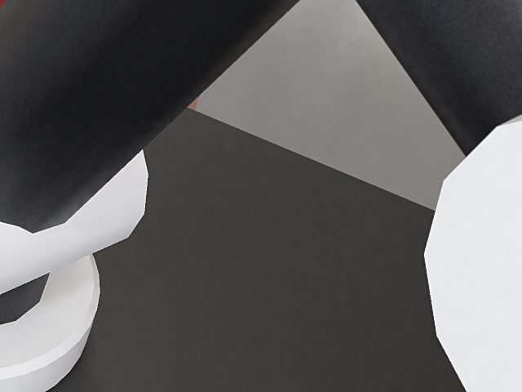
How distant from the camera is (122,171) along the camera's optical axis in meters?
0.560

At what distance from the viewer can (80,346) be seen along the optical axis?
24.25 inches

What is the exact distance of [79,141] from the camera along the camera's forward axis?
453 millimetres

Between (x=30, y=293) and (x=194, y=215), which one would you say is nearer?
(x=30, y=293)

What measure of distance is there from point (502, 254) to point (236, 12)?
0.134m

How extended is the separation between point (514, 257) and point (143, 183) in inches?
12.13

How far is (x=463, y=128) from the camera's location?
310 mm

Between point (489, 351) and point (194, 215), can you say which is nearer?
point (489, 351)

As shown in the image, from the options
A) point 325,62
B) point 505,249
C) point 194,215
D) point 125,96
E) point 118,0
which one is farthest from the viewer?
point 325,62

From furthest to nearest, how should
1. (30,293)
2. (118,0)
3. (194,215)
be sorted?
(194,215), (30,293), (118,0)

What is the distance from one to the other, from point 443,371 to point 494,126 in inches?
16.92

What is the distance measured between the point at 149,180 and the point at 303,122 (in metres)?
1.223

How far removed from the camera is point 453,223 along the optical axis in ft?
0.980

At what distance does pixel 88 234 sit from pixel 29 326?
0.069m

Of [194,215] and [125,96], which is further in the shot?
[194,215]

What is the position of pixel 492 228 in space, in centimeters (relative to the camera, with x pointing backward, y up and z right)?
(-29.0, -0.8, 5.7)

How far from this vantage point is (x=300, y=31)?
214.2 centimetres

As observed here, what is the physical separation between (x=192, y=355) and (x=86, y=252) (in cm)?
11.2

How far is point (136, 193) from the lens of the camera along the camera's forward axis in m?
0.572

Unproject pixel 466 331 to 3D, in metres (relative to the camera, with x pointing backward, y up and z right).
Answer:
(-0.308, -0.036, 0.054)

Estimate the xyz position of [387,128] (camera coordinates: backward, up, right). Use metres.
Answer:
(-2.016, 0.115, 0.216)

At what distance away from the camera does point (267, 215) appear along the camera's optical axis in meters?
0.757

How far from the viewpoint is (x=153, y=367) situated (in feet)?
2.118
